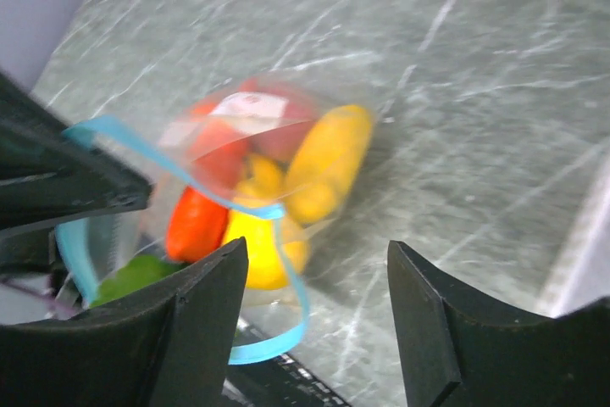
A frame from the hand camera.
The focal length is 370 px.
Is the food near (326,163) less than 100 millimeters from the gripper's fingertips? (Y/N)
N
